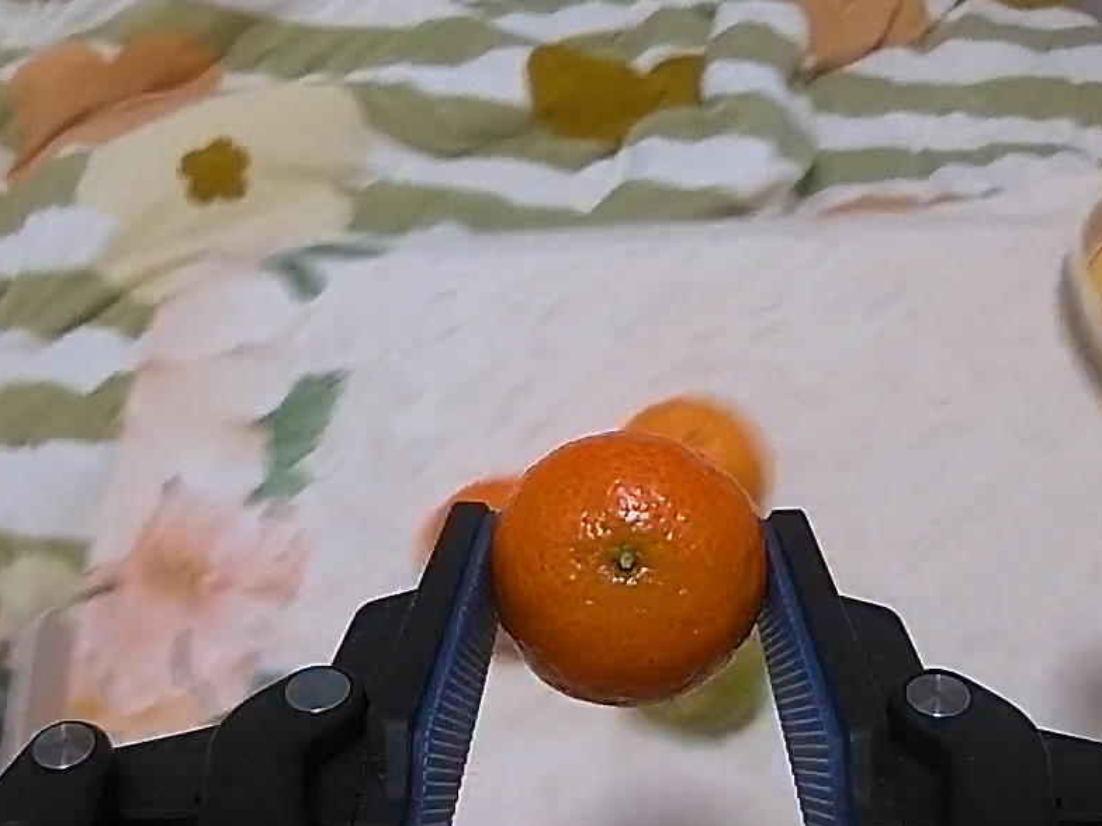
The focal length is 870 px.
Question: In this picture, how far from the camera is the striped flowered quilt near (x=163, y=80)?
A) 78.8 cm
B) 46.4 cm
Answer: A

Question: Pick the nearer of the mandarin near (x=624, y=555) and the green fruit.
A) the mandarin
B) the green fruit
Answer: A

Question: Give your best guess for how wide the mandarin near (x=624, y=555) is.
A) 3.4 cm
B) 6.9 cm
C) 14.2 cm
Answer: A

